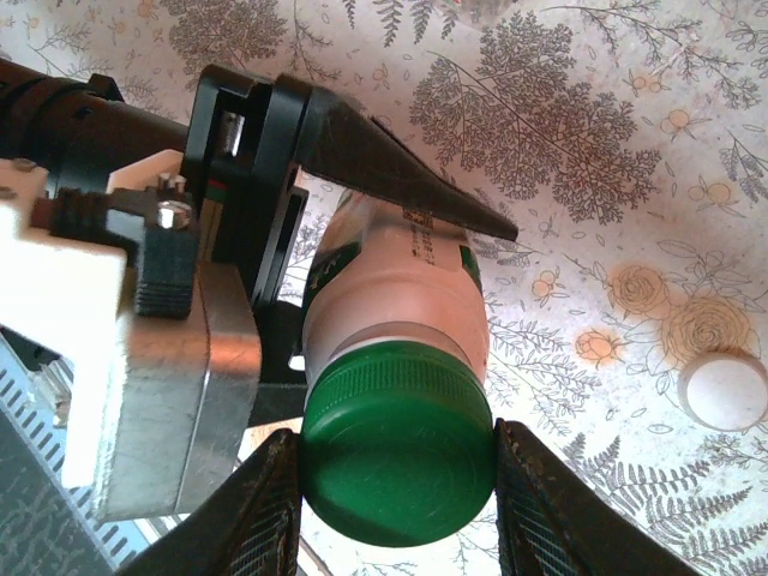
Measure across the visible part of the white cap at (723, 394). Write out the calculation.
Real size ~ 4.2 cm
Edges: (723, 349), (723, 431)
Size in pixels = 431 - 349 = 82 px
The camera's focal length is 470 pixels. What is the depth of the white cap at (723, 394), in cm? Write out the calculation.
Distance from the camera = focal length * real size / size in pixels = 470 * 4.2 / 82 = 24.1 cm
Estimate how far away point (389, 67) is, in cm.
30.6
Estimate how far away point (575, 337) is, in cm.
26.9
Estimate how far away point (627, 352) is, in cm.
26.1
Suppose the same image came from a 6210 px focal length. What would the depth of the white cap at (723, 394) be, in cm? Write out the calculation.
Distance from the camera = focal length * real size / size in pixels = 6210 * 4.2 / 82 = 318.1 cm
